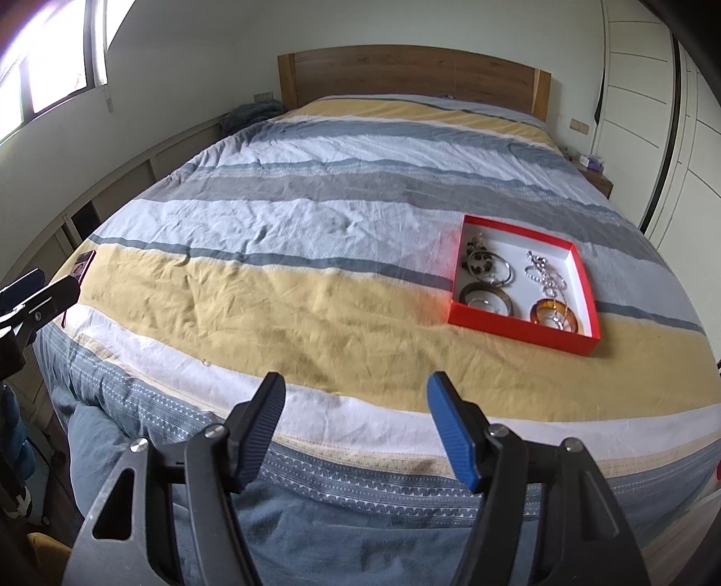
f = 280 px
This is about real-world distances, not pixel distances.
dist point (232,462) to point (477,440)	69 millimeters
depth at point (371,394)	257 millimeters
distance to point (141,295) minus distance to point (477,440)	290 millimeters
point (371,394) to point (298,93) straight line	2050 millimeters
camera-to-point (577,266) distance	329 millimeters
